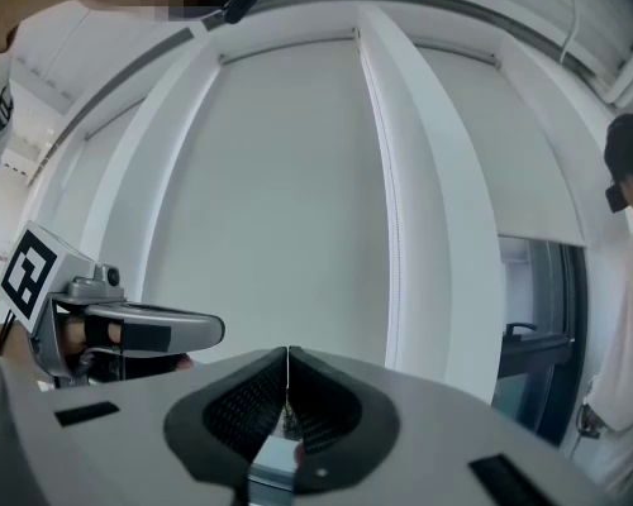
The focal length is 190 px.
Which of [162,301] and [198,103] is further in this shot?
[198,103]

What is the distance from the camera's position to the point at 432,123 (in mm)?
297

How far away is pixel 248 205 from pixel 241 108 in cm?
51.1

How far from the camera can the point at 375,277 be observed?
1.448 feet

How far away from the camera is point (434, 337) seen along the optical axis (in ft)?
0.864

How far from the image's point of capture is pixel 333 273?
1.491 feet

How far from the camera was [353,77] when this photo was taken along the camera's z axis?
62.9 cm

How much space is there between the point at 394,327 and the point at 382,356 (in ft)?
0.233

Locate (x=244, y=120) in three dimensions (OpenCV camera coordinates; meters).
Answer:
(-0.269, -0.526, 0.631)

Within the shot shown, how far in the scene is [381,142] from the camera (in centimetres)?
52.2

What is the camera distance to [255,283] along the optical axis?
0.470 m

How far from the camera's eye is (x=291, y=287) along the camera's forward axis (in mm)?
458

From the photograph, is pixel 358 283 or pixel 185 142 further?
pixel 185 142

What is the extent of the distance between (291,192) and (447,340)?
481 millimetres

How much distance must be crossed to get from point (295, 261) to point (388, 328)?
0.876 feet

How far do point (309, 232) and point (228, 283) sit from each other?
25.9cm

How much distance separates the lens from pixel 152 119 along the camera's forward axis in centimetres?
49.8

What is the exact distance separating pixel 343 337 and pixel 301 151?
53.8 centimetres

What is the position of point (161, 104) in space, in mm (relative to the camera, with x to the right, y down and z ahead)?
(-624, -630, 517)

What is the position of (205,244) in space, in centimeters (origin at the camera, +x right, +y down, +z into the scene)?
(-33.1, -2.5, 51.5)

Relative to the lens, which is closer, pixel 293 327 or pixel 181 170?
pixel 293 327
